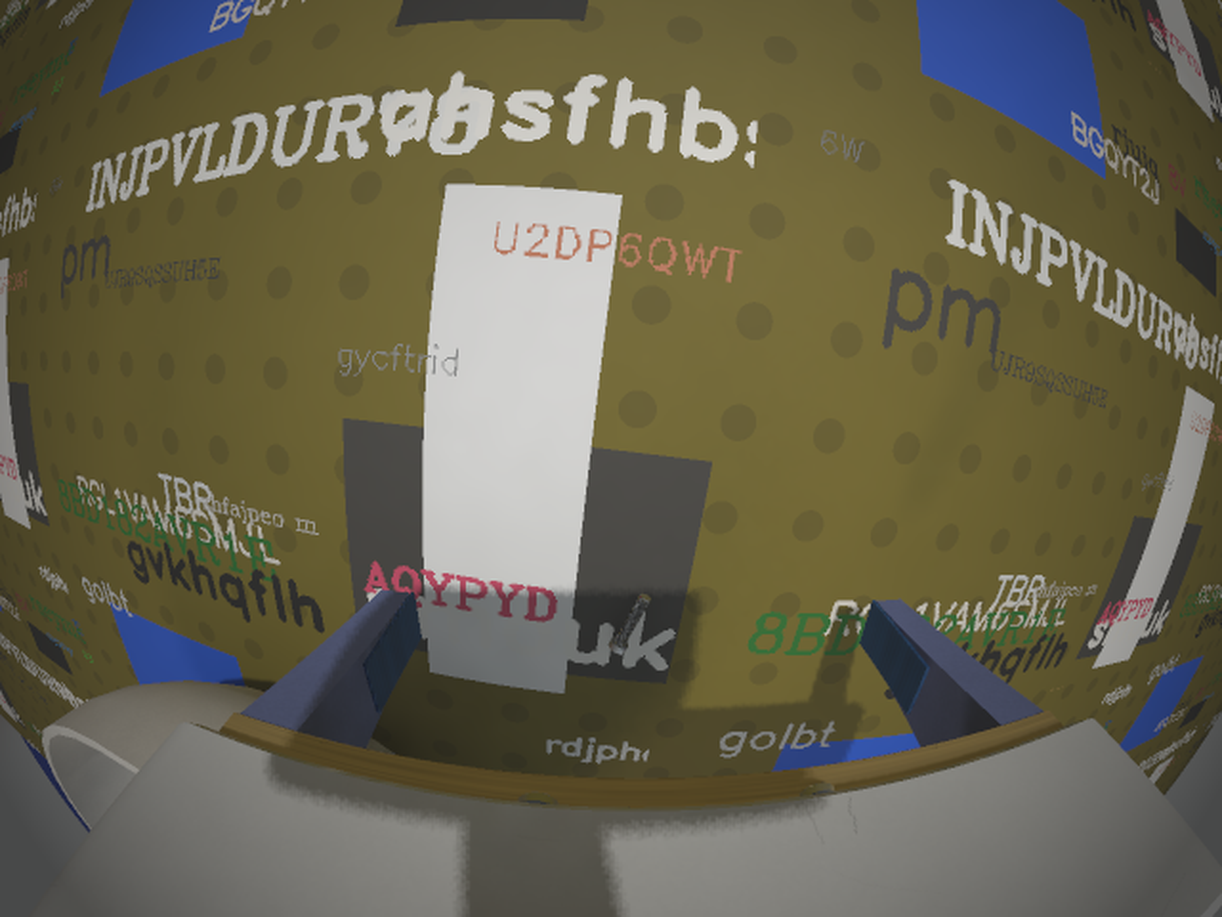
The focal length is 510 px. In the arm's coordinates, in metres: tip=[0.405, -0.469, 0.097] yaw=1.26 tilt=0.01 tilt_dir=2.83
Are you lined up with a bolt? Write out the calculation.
Bolt: pixel (629, 625)
Where the gripper would land: (646, 601)
Gap right in the image ≈ -0.004 m
Gap up in the image ≈ -0.008 m
Image right, in the arm's axes = (cos(yaw), sin(yaw)) = (cos(1.26), sin(1.26)) = (0.306, 0.952)
Image up, in the arm's axes = (-sin(yaw), cos(yaw)) = (-0.952, 0.306)
Move = gap right × image right + gap up × image up = -0.004 × (0.306, 0.952) + (-0.008) × (-0.952, 0.306) = (0.006, -0.006) m
Target = tip + move = (0.405, -0.469) + (0.006, -0.006) = (0.411, -0.475) m
Length of the move = √(0.006² + (-0.006)²) = 0.008 m
Lined up (within 0.02 m)? 0.008 < 0.02, so yes
